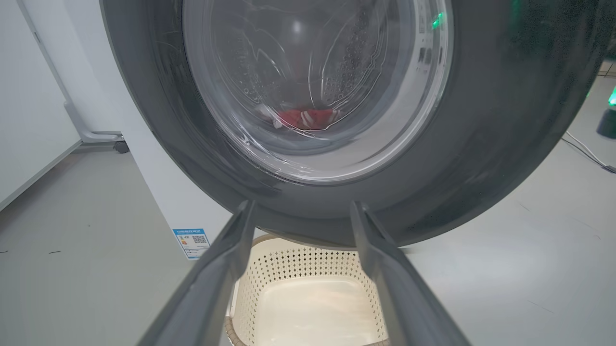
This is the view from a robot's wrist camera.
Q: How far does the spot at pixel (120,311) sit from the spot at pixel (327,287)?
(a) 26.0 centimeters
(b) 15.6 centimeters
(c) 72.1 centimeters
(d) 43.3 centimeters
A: (d)
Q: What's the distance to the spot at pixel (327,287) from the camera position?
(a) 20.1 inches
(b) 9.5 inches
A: (a)
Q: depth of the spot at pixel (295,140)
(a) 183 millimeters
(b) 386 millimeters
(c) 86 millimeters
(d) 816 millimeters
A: (b)
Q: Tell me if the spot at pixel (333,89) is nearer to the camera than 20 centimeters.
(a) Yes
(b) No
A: (b)
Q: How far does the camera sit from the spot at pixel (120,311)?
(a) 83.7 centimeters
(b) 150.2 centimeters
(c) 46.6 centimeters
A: (c)
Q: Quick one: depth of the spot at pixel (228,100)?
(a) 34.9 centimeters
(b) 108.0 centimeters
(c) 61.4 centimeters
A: (a)
